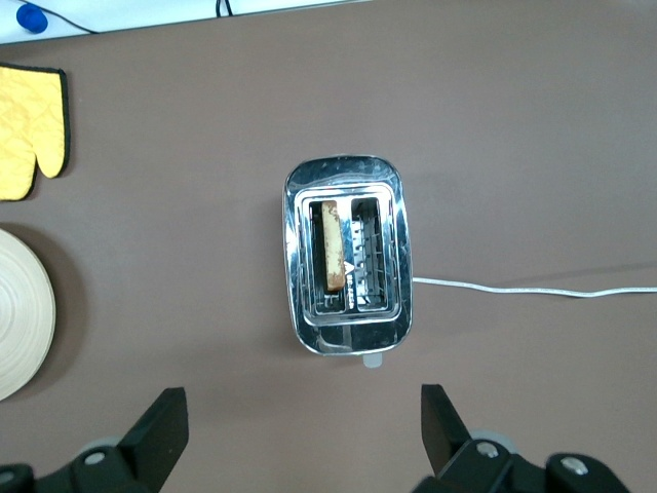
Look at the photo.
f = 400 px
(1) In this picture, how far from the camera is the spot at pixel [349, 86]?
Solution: I'd say 67.6 cm.
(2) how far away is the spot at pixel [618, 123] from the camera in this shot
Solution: 67.4 cm or so.
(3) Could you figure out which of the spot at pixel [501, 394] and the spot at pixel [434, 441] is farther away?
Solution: The spot at pixel [501, 394] sits farther back.
